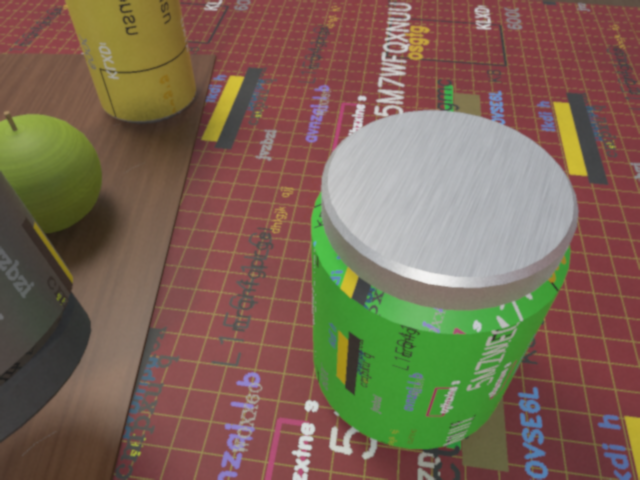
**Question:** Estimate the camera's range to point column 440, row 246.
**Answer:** around 6.3 inches

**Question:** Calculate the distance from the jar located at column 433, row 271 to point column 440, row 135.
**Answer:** around 2.4 inches

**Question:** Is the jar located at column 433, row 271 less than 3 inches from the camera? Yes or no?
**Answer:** no

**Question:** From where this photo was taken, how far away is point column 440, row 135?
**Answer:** around 7.6 inches

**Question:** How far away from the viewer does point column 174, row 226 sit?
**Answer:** around 12.5 inches

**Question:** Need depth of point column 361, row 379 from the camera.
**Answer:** around 7.9 inches

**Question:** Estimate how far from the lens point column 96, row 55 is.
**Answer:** around 13.4 inches

